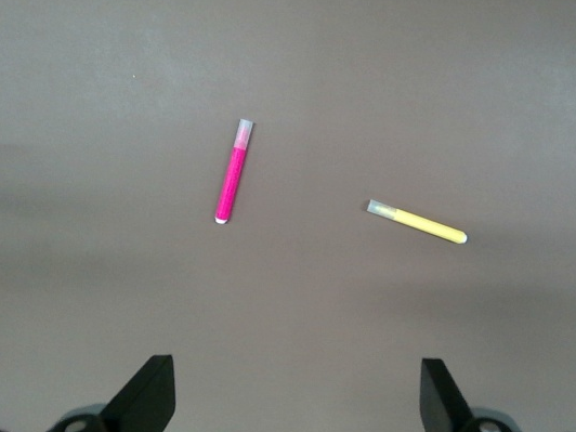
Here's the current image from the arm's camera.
As the wrist camera sees it, which direction, left or right, brings the gripper toward contact with the yellow pen located at column 378, row 208?
a) right
b) left
Answer:
a
Rotate the picture 90 degrees clockwise. Does the yellow pen located at column 378, row 208 end up below or above the pink pen located at column 226, row 197?
a) above
b) below
Answer:
b
